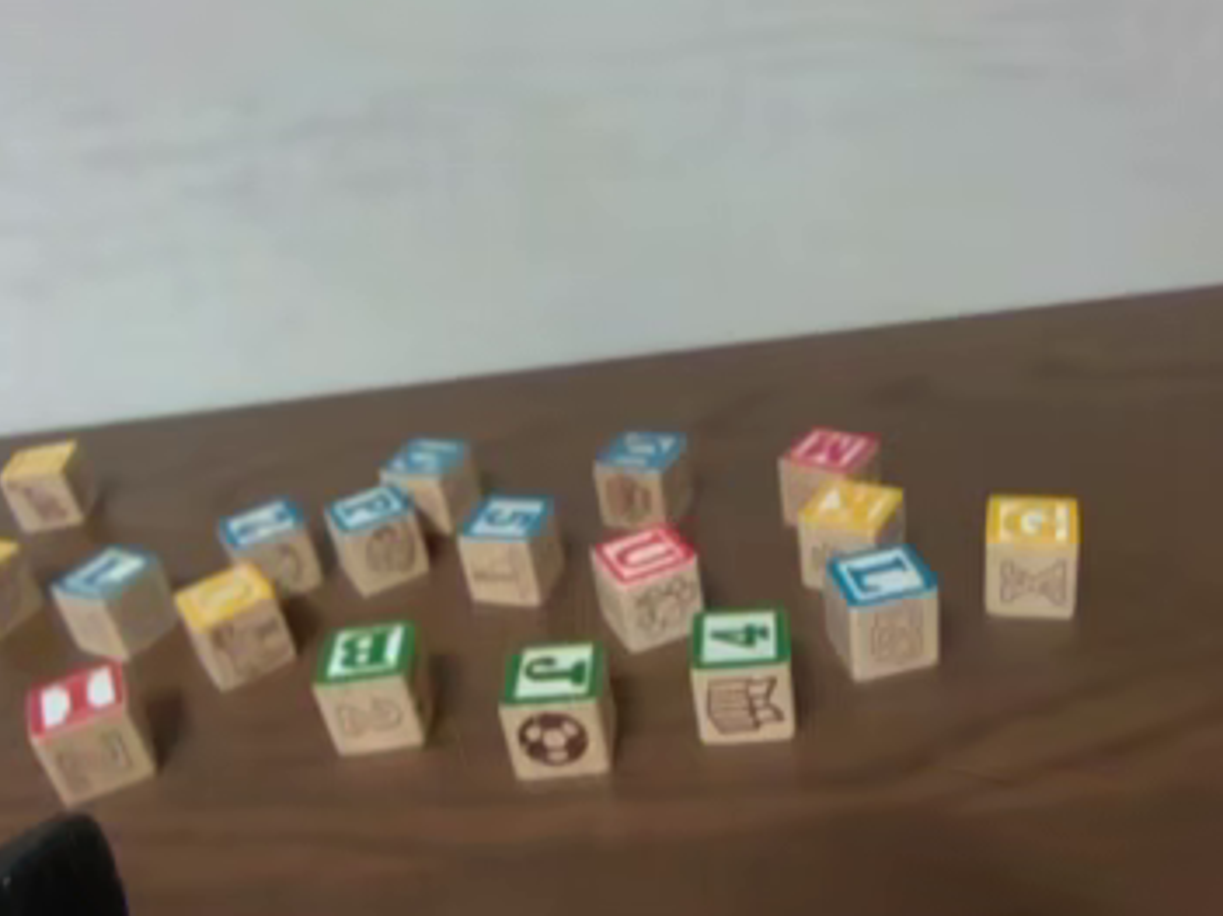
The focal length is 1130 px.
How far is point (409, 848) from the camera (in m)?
0.333
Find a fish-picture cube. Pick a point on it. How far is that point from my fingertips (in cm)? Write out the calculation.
Where the fingertips would meet: pixel (665, 911), depth ≈ 9.5 cm
Fish-picture cube: pixel (646, 559), depth ≈ 39.6 cm
Forward = object depth − fingertip depth = 39.6 − 9.5 = 30.1 cm
Right of the fingertips ≈ -0.7 cm
Down from the fingertips ≈ -1.3 cm
Total distance = √(forward² + right² + down²) = √(30.1² + (-0.7)² + (-1.3)²) = 30.1 cm
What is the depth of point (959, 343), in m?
0.588
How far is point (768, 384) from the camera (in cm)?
57.5
